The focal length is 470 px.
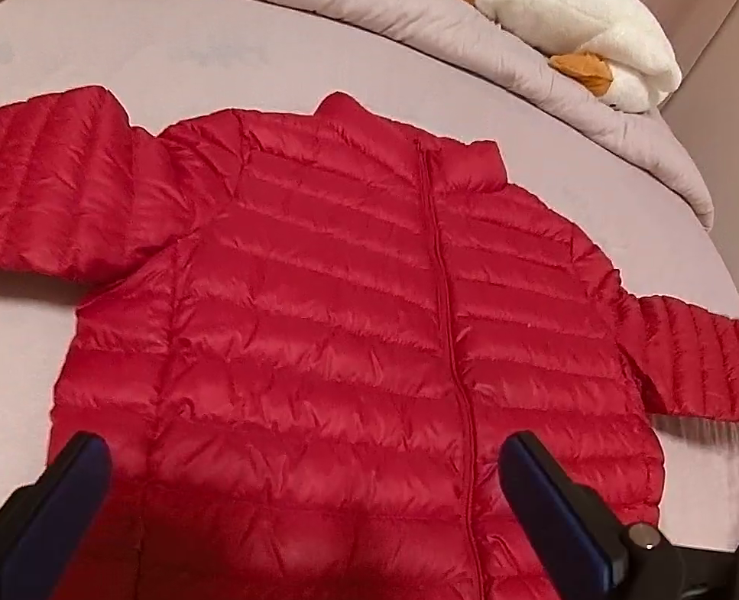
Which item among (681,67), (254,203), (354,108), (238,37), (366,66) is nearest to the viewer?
(254,203)

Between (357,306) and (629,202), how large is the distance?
578 millimetres

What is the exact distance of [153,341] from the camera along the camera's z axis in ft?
0.709

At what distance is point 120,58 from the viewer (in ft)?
1.240

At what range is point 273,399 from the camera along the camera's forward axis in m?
0.222

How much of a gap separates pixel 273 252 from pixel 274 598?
0.188m

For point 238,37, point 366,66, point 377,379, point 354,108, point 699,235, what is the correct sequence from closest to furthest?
point 377,379, point 354,108, point 238,37, point 366,66, point 699,235

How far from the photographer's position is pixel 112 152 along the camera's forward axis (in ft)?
0.789

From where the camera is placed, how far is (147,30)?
0.427 m

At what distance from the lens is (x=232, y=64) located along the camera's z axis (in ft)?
1.437

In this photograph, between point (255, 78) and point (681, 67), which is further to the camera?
point (681, 67)

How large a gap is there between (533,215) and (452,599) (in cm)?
33.3

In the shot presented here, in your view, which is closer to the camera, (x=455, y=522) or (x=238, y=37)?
(x=455, y=522)

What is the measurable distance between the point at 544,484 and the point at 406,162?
1.113ft

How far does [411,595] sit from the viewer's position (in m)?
0.187

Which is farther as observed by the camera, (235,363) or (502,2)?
(502,2)

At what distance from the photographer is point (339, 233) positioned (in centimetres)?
31.1

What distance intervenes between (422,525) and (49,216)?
246 millimetres

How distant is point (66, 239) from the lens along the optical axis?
0.656ft

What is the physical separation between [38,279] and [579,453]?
1.166 ft

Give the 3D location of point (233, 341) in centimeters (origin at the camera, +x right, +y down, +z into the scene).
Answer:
(-6.8, 2.1, 22.9)

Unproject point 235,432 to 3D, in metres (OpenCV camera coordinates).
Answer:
(-0.061, 0.062, 0.206)

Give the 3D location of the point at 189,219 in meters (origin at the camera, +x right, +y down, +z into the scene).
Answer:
(-0.103, -0.047, 0.255)
